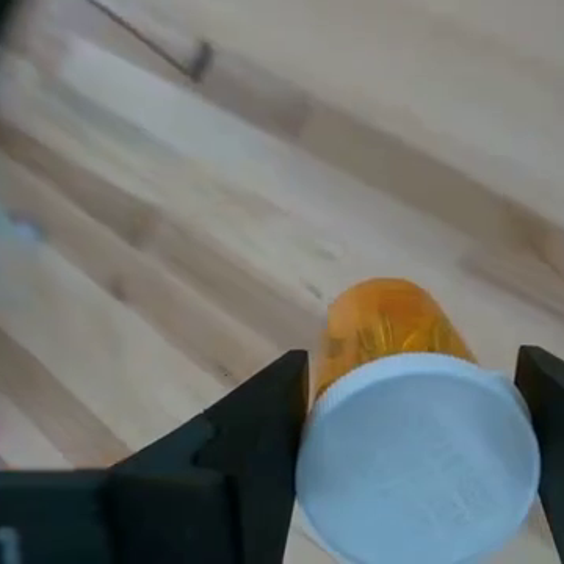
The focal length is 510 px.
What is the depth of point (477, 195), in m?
0.309
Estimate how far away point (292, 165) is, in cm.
36.2
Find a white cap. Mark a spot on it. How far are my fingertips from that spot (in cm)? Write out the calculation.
Where the fingertips would meet: pixel (406, 370), depth ≈ 10.9 cm
White cap: pixel (420, 456), depth ≈ 8.2 cm
Forward = object depth - fingertip depth = 8.2 - 10.9 = -2.7 cm
Right of the fingertips ≈ 0.0 cm
Down from the fingertips ≈ 0.9 cm
Distance = √(forward² + right² + down²) = √((-2.7)² + 0.0² + 0.9²) = 2.8 cm
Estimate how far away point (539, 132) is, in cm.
29.9
